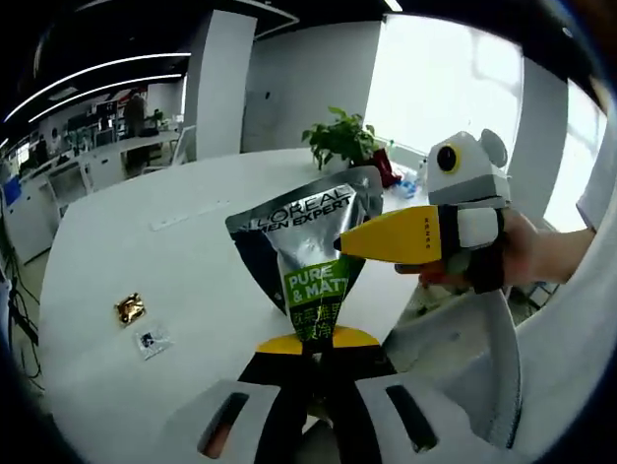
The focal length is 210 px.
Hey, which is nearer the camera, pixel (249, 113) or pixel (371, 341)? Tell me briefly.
Pixel (371, 341), it seems.

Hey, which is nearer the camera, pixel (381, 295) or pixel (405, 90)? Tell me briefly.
Pixel (381, 295), it seems.

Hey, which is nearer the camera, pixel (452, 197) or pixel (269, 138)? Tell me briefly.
Pixel (452, 197), it seems.

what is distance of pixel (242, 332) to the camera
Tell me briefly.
Depth: 29.3 cm.

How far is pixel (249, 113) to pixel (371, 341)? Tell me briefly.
394.2 cm

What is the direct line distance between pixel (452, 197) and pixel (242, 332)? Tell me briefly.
Around 33.2 cm, point to point.

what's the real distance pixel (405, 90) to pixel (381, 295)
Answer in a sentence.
My estimate is 239.5 cm.

